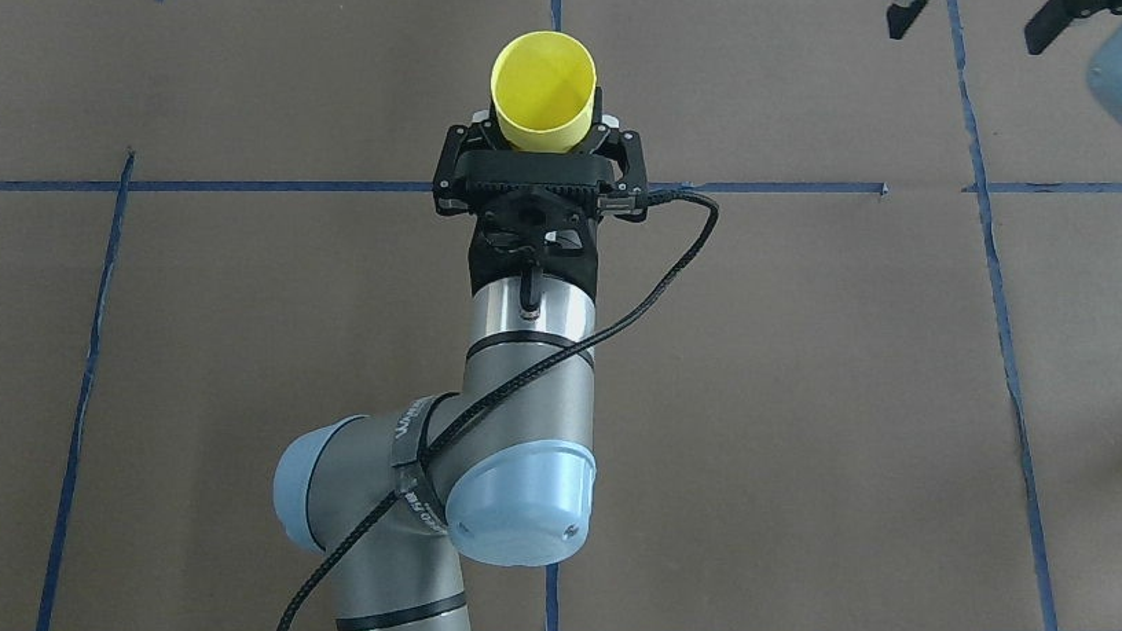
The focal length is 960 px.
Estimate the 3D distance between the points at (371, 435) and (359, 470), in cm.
2.1
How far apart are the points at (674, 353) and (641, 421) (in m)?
0.068
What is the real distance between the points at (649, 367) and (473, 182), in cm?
36.0
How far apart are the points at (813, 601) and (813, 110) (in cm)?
45.6
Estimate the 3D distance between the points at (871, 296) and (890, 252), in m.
0.048
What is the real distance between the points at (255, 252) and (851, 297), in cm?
53.9
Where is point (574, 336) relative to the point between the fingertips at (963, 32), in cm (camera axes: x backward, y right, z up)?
4.9, -23.9, -18.5
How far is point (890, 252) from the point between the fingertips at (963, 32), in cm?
31.3
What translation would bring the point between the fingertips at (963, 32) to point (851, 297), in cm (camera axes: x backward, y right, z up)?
-26.8, 0.8, -16.2
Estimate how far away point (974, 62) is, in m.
0.945
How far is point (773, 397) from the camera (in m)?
0.828
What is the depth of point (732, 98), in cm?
93.1
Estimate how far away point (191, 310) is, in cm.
85.2
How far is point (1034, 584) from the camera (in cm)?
77.5
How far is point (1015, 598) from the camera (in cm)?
76.8
